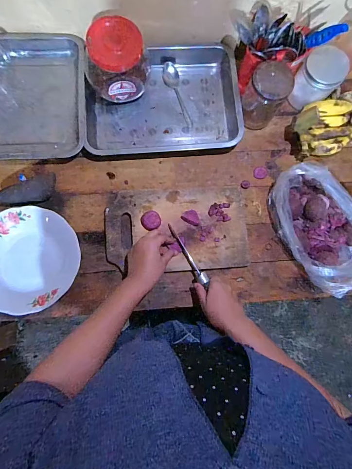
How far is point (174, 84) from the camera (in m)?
0.662
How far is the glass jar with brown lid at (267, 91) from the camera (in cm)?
63.7
